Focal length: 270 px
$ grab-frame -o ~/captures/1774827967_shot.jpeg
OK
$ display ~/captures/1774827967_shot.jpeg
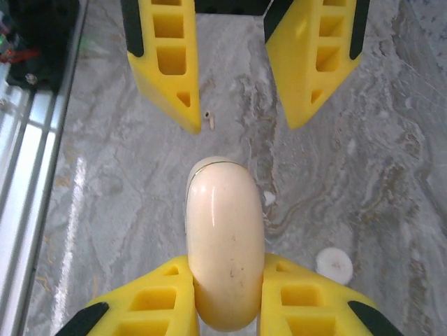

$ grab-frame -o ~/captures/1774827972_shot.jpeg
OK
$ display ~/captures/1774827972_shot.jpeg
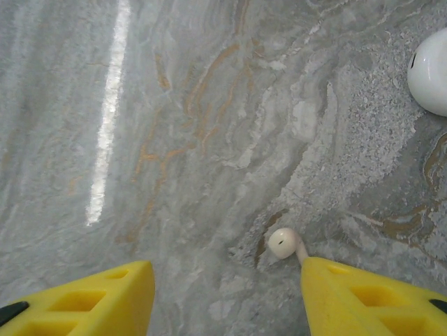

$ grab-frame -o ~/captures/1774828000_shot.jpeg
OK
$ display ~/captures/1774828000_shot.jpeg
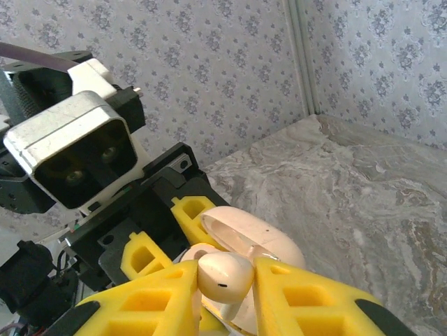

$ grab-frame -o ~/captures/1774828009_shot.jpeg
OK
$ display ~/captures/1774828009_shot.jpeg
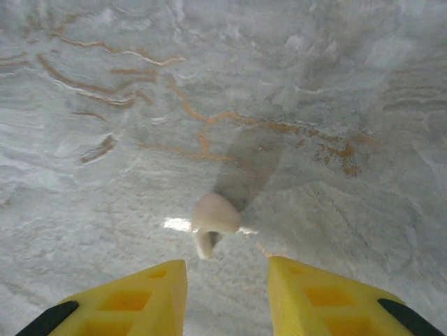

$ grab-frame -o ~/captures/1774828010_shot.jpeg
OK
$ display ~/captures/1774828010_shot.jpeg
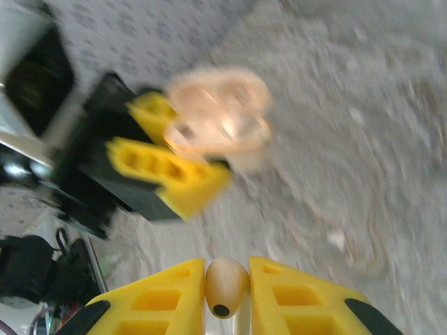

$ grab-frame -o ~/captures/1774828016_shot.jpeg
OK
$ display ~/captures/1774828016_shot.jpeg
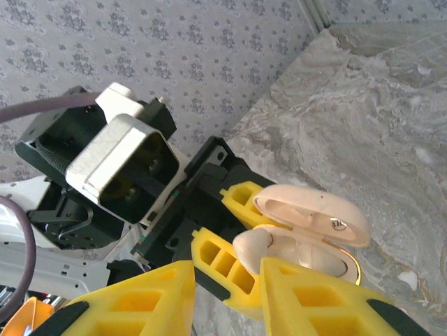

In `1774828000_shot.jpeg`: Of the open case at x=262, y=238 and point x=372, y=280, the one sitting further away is point x=372, y=280.
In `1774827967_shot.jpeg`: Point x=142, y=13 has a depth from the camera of 9.2 cm.
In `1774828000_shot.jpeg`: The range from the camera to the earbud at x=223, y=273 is 8.0 cm.
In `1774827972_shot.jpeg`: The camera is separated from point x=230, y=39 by 16.8 cm.
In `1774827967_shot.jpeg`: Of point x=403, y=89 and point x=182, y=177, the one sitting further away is point x=403, y=89.
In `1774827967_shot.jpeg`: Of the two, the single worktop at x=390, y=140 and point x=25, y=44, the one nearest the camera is point x=25, y=44.
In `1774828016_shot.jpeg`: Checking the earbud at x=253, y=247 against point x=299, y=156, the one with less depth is the earbud at x=253, y=247.
